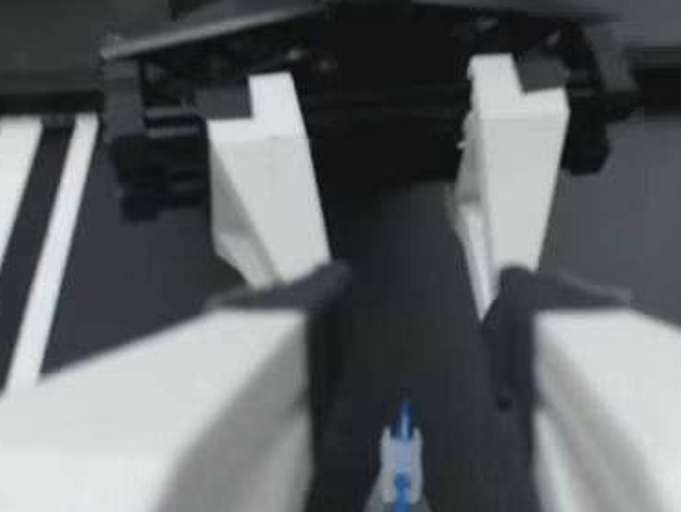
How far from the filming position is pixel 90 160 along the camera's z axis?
1.818 feet

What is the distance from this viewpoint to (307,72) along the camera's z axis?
27.8cm

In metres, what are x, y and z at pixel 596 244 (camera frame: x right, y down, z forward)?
(0.111, -0.005, 0.501)

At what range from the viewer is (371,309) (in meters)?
0.476

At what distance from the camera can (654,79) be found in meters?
0.579

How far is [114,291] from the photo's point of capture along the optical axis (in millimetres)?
491

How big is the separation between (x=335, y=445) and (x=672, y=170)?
0.719 feet

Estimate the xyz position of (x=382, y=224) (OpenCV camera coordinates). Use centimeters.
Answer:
(1.9, -1.4, 51.5)

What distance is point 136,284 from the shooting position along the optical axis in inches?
19.43

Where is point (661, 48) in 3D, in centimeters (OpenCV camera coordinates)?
(16.5, -10.7, 58.9)

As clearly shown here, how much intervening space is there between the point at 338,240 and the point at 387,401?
0.093m

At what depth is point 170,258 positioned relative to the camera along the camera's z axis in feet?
1.653

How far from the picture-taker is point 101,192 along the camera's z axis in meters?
0.538

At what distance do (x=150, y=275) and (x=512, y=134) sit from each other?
0.273 meters

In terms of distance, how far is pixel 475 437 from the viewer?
0.427m

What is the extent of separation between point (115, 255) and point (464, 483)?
0.615 feet

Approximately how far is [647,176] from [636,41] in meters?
0.121
